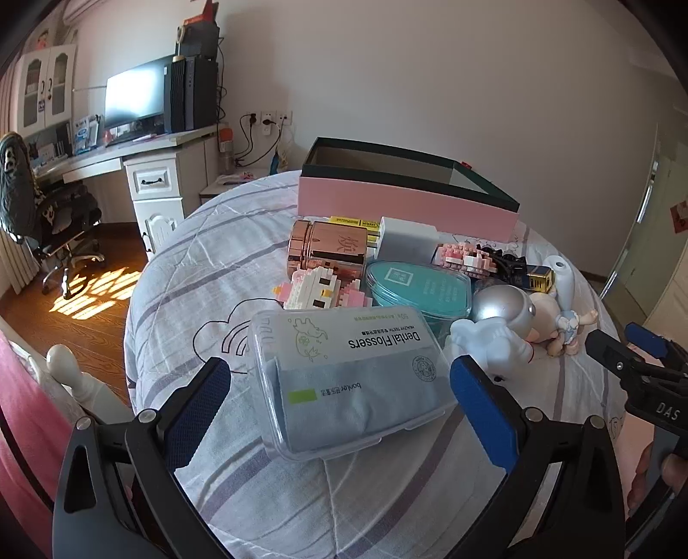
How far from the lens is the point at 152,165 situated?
800 millimetres

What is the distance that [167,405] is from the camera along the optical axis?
6.9 centimetres

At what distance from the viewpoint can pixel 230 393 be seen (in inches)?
4.61

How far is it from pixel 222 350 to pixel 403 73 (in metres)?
1.515

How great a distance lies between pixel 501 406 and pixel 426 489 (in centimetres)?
5.5

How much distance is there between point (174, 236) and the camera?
22.7 centimetres

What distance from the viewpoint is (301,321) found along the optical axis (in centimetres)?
10.5

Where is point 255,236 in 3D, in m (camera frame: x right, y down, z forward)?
(-0.077, -0.044, 0.238)

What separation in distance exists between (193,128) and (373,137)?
0.918 m

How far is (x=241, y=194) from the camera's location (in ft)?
1.043

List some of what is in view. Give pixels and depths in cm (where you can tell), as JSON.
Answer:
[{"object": "rose-gold jar", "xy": [329, 250], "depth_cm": 18.1}, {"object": "clear dental flosser case", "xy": [348, 379]}, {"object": "pink box", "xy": [404, 207], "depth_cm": 28.7}, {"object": "teal oval case", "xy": [417, 288], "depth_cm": 15.8}]

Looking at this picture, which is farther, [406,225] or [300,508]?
[406,225]

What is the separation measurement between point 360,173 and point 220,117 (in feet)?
4.475

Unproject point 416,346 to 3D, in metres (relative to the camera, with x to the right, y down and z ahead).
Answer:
(0.035, 0.029, 0.113)

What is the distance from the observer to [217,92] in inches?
41.37

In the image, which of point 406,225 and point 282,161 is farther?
point 282,161

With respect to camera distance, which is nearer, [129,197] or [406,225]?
[406,225]

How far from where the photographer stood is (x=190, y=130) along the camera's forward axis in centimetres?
91.5
